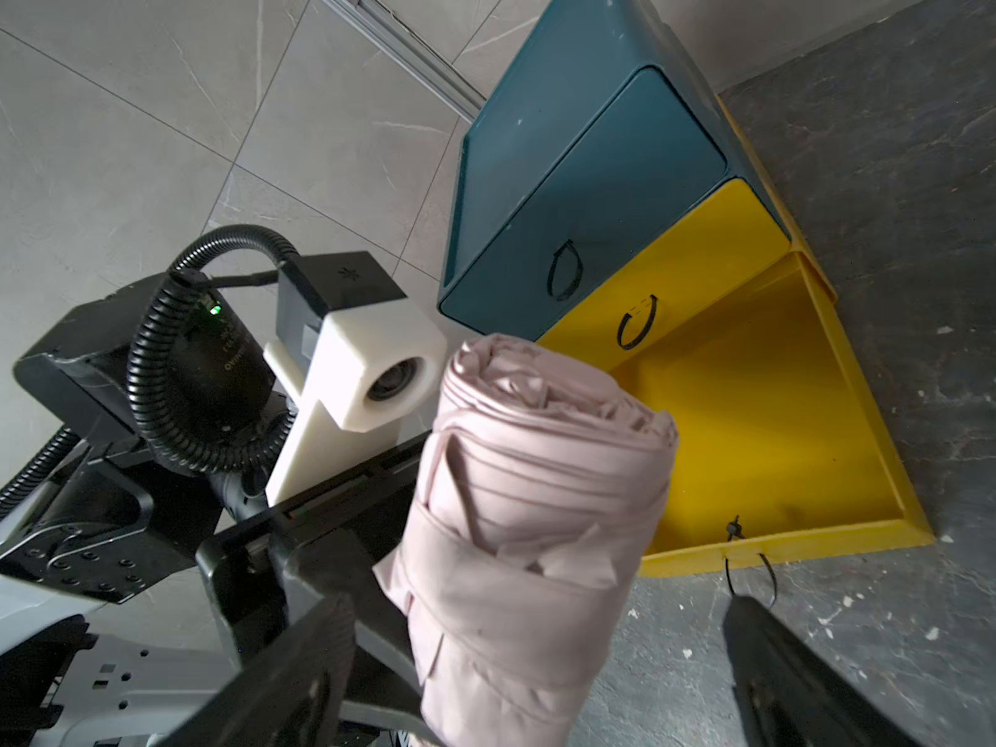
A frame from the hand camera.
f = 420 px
**Question:** 30 centimetres forward along the gripper axis — would that still leave it short of the drawer at 643,164? True or false?
**Answer:** false

**Question:** Along the direction of approach, how far does the black loop handle at 568,244 lie ahead of the tips? I need it in cm.
**Answer:** around 19.6 centimetres

**Question:** Does aligning the hand with the black loop handle at 568,244 involve moving right? True or false?
**Answer:** true

**Question:** Give the up/down error between the gripper's forward axis and the black loop handle at 568,244, measured in the wrist camera view. I need it in cm.
**Answer:** up by 4.0 centimetres

**Question:** Must the end effector translate rightward to align with the drawer at 643,164? True or false?
**Answer:** true

**Question:** How far do you have to raise or lower the gripper, in its own frame, to point straight at the drawer at 643,164? I need it in cm.
**Answer:** up by 8.2 centimetres

